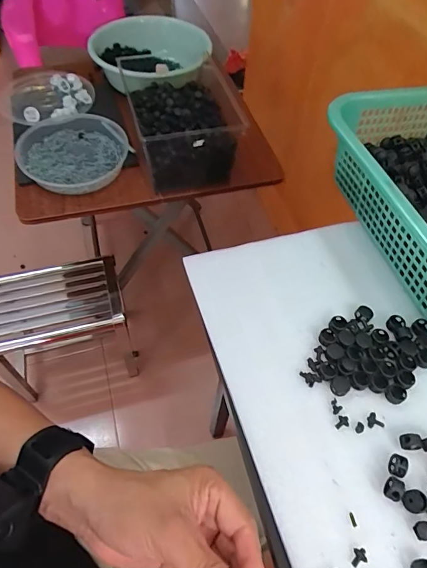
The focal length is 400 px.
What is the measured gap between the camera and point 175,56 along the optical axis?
118.1cm

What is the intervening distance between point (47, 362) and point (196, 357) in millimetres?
449

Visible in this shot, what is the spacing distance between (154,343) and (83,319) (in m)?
0.347

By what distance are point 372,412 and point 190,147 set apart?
0.589 meters

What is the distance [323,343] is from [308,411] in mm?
74

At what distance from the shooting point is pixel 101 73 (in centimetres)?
120.3

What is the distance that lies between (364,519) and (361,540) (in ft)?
0.051

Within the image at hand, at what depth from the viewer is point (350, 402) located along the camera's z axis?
0.375m

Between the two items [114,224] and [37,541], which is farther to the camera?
[114,224]

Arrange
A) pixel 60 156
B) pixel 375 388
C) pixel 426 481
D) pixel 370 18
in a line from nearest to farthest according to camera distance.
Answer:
pixel 426 481, pixel 375 388, pixel 60 156, pixel 370 18

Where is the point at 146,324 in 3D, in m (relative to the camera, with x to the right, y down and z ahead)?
(-0.214, 0.131, 1.288)

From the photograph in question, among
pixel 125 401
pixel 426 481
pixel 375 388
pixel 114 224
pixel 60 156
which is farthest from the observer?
pixel 114 224

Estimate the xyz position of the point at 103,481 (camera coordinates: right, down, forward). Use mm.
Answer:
(-77, 138, 280)

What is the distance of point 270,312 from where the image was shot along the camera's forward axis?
432mm

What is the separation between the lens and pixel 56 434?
0.325 meters

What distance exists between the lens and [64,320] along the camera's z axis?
93.7 cm

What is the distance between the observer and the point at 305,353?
405 mm

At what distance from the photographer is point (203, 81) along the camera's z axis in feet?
3.210

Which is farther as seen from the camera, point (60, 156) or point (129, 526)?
point (60, 156)

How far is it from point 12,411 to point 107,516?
145 mm

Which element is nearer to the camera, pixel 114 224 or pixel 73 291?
pixel 73 291

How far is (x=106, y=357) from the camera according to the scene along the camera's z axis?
4.023ft

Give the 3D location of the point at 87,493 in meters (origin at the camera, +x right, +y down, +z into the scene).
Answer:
(-0.088, 0.146, 0.280)
